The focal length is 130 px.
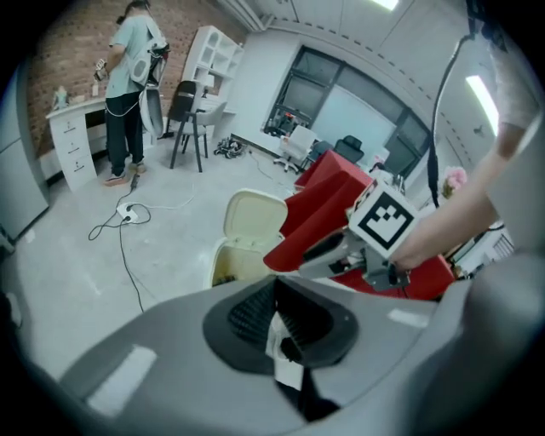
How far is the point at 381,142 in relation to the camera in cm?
218.1

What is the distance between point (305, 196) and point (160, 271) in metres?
0.85

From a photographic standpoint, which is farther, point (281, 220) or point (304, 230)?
point (281, 220)

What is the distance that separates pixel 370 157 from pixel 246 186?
2887 millimetres

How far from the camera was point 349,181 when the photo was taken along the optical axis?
251 millimetres

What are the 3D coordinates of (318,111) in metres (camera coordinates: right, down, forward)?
(0.950, -2.218, 2.285)

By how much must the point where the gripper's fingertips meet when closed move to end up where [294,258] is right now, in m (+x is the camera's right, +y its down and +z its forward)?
(0.052, 0.080, 0.259)

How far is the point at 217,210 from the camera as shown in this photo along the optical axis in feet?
3.47

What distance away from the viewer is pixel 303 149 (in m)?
2.36

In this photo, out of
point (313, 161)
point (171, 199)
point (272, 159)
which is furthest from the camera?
point (272, 159)

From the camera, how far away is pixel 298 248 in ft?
1.16

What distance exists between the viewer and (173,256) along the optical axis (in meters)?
0.65

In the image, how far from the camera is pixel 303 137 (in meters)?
2.31

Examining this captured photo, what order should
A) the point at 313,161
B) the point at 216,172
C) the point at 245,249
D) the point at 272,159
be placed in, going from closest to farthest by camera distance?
1. the point at 245,249
2. the point at 216,172
3. the point at 313,161
4. the point at 272,159

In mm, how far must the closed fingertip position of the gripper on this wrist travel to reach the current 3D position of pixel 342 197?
233

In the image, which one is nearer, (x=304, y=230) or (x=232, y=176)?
(x=304, y=230)

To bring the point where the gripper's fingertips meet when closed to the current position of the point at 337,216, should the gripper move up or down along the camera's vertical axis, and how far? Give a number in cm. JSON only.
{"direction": "up", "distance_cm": 4.7}

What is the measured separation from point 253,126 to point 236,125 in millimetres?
409

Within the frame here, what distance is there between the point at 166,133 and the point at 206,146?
1.02m

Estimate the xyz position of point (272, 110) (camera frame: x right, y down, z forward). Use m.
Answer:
(-0.050, -2.359, 2.461)

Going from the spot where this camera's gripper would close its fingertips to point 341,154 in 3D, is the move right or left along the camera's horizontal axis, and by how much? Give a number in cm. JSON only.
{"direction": "right", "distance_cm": 113.7}

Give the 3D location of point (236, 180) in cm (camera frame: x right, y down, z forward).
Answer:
(-46.1, -41.2, 150.3)

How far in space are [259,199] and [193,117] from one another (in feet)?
4.01

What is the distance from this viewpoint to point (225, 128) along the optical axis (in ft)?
7.65

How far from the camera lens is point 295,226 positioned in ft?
1.36

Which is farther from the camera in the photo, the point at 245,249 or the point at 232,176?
the point at 232,176

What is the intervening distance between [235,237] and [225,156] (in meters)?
1.82
